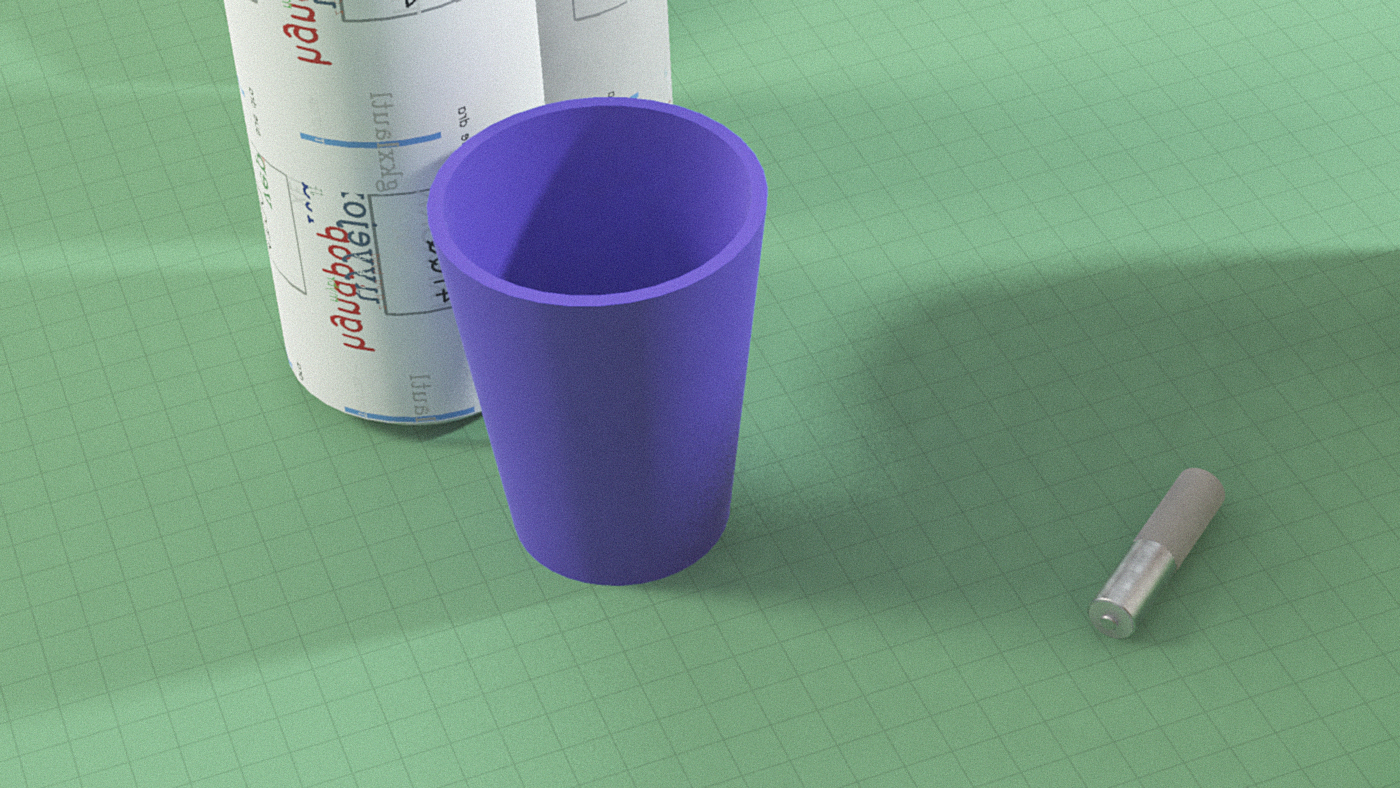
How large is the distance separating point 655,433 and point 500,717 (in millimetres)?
64

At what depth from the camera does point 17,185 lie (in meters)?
0.69

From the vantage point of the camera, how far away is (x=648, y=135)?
22.47 inches

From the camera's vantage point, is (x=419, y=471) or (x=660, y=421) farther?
(x=419, y=471)

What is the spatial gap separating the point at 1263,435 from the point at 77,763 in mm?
257

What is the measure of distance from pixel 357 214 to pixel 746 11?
0.19 meters

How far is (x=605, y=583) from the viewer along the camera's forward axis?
1.917 ft

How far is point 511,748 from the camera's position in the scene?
1.813 feet

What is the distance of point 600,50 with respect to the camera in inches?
25.22

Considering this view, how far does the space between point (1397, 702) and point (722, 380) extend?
14.5 cm

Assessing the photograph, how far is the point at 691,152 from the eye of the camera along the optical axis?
0.57 m

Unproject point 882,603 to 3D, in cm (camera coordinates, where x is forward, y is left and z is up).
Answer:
(57.8, -3.7, -4.3)

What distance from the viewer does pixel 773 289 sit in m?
0.65

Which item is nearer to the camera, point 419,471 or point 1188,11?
point 419,471

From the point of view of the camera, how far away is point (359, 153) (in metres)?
0.57

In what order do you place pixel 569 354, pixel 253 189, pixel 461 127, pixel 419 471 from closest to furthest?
1. pixel 569 354
2. pixel 461 127
3. pixel 419 471
4. pixel 253 189

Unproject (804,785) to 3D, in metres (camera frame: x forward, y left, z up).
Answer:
(0.543, -0.020, -0.075)
